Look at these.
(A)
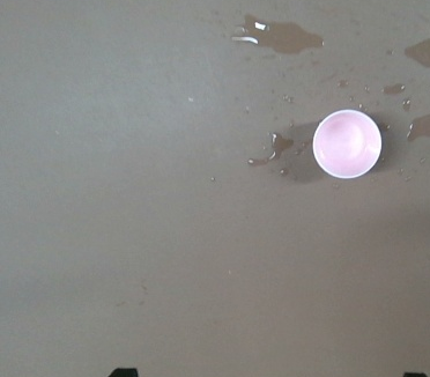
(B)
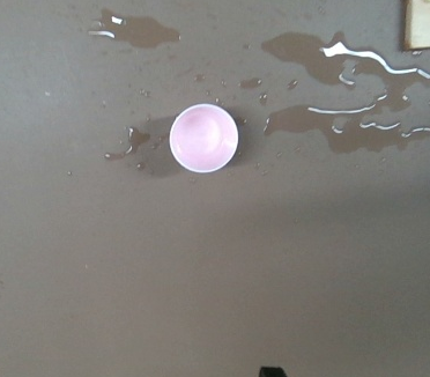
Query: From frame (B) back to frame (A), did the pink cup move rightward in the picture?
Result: Yes.
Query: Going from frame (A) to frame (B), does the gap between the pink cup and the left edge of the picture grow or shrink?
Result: Shrink.
